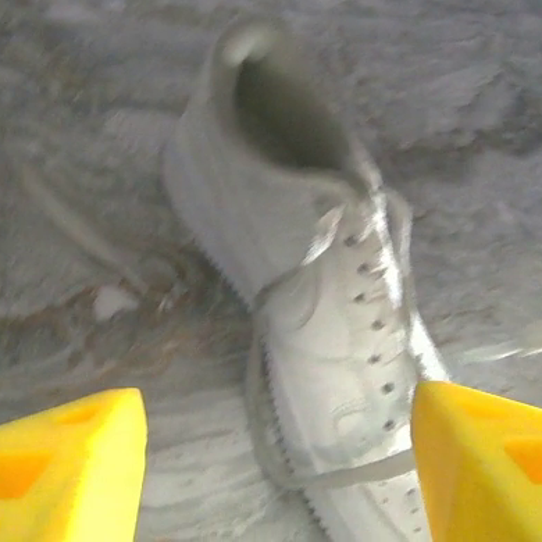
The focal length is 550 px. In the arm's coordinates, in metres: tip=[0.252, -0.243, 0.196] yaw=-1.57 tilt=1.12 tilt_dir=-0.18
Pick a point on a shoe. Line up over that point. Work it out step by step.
Shoe: pixel (280, 195)
Where the gripper would land: (127, 530)
Offset right in the image: about 0.035 m
Offset up in the image: about 0.120 m
Image right, in the arm's axes = (cos(yaw), sin(yaw)) = (cos(-1.57), sin(-1.57)) = (0.001, -1.000)
Image up, in the arm's axes = (-sin(yaw), cos(yaw)) = (1.000, 0.001)
Move = offset right * image right + offset up * image up = 0.035 * (0.001, -1.000) + 0.120 * (1.000, 0.001) = (0.120, -0.035) m
New position = tip + move = (0.252, -0.243) + (0.120, -0.035) = (0.372, -0.278) m
Distance to move = sqrt(0.120^2 + (-0.035)^2) = 0.125 m
Already lined up (within 0.02 m)? 0.125 >= 0.02, so no
